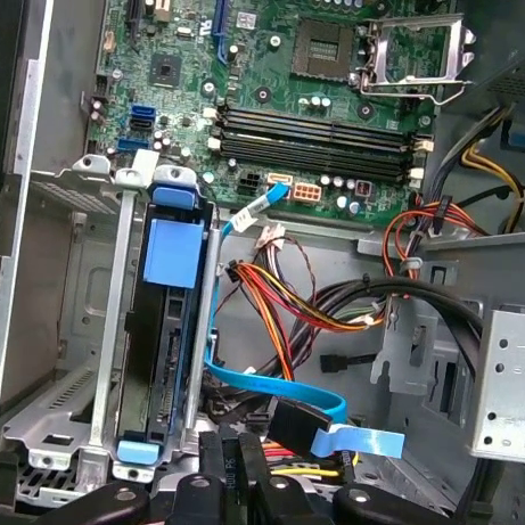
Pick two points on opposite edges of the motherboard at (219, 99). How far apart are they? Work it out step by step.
Real size ~ 24.1 cm
Opposite edges: (96, 90), (434, 115)
Apparent size = sqrt((434 - 96)**2 + (115 - 90)**2) = 339 px
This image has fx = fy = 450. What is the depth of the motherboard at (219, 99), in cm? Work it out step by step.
Distance = focal length * real size / apparent size = 450 * 24.1 / 339 = 32.0 cm
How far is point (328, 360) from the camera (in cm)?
33.6
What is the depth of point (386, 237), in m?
0.308
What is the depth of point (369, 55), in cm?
31.4
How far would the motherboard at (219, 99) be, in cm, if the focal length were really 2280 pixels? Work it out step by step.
Distance = focal length * real size / apparent size = 2280 * 24.1 / 339 = 162.1 cm
